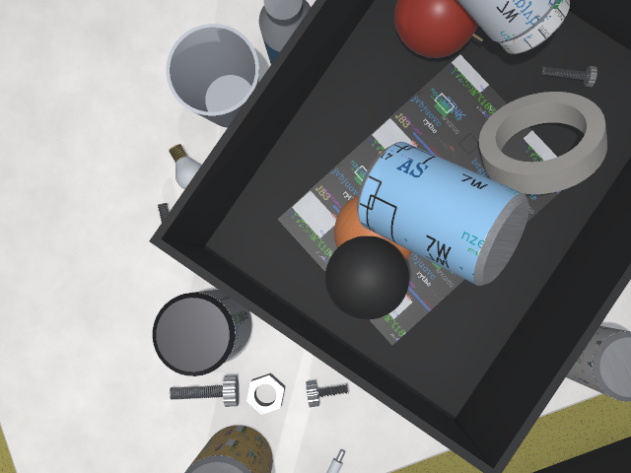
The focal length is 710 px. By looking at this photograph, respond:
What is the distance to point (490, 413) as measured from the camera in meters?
0.580

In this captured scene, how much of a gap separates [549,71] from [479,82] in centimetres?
6.6

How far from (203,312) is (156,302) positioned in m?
0.140

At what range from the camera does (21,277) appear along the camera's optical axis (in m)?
0.686

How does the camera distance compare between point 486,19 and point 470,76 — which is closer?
point 486,19

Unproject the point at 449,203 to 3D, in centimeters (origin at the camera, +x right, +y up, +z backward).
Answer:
(9.4, 2.3, -49.8)

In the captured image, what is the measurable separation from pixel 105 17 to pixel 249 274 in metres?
0.292

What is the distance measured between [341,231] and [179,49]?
0.205 meters

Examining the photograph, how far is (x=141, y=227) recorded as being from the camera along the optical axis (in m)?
0.686

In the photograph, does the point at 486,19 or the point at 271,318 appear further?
the point at 486,19

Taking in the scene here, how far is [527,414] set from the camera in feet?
1.650

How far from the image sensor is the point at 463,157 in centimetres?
66.9

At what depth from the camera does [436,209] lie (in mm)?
501

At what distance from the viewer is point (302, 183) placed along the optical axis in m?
0.681

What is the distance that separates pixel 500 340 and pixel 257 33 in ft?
1.235

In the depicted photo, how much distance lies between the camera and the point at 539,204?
0.664 m

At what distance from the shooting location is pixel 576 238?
66.9 cm

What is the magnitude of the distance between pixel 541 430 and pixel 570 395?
0.855 m

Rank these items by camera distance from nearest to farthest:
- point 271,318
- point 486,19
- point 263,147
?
point 271,318
point 486,19
point 263,147

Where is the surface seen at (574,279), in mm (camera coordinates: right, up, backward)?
(218, -36, -598)

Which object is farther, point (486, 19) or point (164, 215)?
point (164, 215)

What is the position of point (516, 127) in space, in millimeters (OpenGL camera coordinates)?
(185, 101, -654)

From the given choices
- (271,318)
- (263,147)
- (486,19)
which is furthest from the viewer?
(263,147)
